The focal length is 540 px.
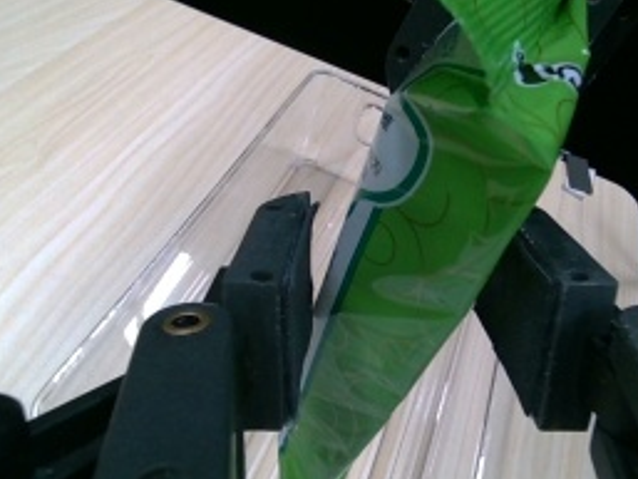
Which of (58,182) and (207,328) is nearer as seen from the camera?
(207,328)

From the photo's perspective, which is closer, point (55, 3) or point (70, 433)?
point (70, 433)

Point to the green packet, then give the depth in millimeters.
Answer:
(458, 192), 73 millimeters

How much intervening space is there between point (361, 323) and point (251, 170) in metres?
0.312

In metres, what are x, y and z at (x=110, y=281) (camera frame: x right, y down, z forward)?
(-0.117, 0.024, 0.314)

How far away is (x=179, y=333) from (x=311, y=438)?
0.050 meters

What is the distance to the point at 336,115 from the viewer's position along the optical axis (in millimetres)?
380

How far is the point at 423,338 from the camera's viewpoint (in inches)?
3.40

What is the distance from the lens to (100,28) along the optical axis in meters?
0.462

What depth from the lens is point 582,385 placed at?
0.264 feet

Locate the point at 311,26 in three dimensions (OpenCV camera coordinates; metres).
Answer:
(-0.013, -0.423, 1.073)

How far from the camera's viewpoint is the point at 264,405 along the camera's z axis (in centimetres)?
8.4

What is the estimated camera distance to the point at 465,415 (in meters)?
0.297

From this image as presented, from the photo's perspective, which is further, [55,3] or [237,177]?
[55,3]

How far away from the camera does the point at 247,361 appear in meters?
0.081

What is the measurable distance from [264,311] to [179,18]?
0.477m

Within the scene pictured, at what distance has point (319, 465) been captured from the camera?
0.117m

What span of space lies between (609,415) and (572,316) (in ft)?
0.049
